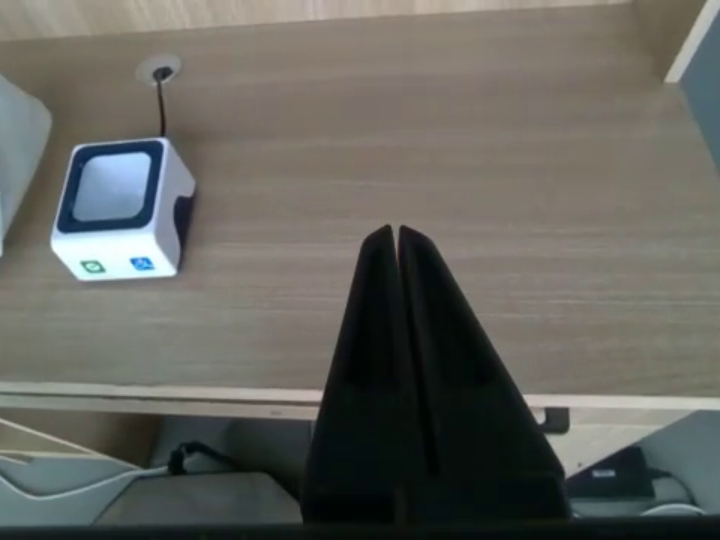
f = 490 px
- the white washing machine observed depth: Not found.
- pixel (338, 155) observed depth: 19.7in.
- pixel (113, 108) camera depth: 22.5in.
- scanner in view: True.
